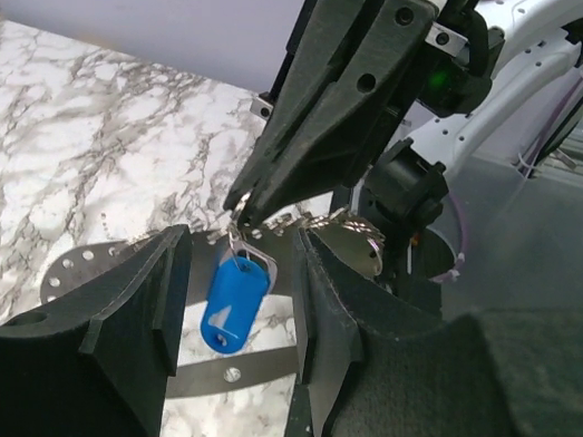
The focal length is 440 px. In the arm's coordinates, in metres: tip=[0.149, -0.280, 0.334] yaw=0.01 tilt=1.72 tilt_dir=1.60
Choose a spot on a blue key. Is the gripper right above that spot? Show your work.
Blue key: pixel (239, 285)
Where the gripper would land: (225, 312)
Error right in the picture ~ 0.004 m
Error up in the picture ~ 0.006 m
Picture right, in the arm's axes = (cos(yaw), sin(yaw)) = (cos(0.01), sin(0.01)) = (1.000, 0.010)
Picture up, in the arm's axes = (-sin(yaw), cos(yaw)) = (-0.010, 1.000)
Move = error right * picture right + error up * picture up = 0.004 * (1.000, 0.010) + 0.006 * (-0.010, 1.000) = (0.004, 0.006) m
Goal = tip + move = (0.149, -0.280) + (0.004, 0.006) = (0.153, -0.274) m
Length of the move = sqrt(0.004**2 + 0.006**2) = 0.007 m
Lined up (within 0.02 m)? 0.007 < 0.02, so yes
